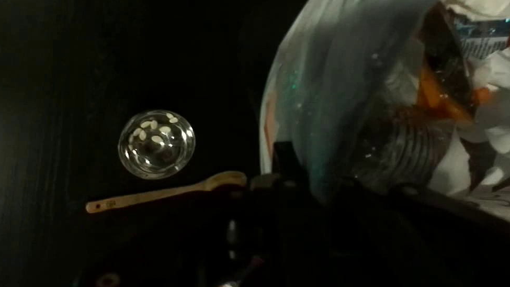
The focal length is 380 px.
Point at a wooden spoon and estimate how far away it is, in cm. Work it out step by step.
Location: (114, 202)
Edge pixels: (85, 205), (246, 176)
Size in pixels = √((246 - 85)² + (205 - 176)²) = 164 px
Physical size ≈ 31.2 cm
Depth = focal length · physical size / size in pixels = 380 · 31.2 / 164 = 72.3 cm
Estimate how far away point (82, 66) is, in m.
0.607
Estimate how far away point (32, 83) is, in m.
0.588
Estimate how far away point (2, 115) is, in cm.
58.8
